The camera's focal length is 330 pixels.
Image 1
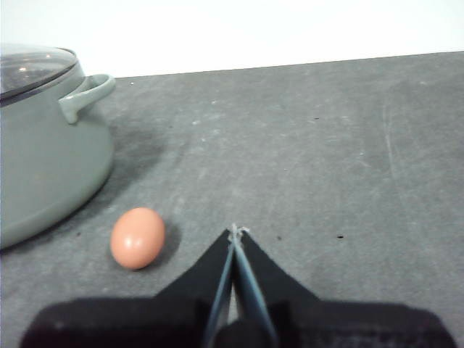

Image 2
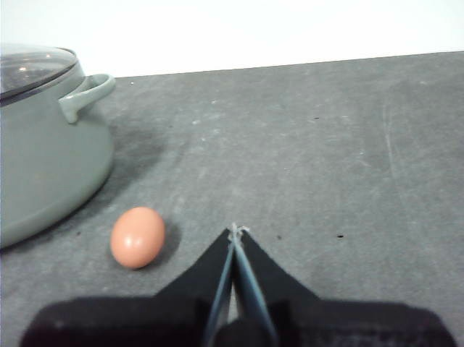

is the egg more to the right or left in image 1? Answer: left
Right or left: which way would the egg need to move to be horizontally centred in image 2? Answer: right
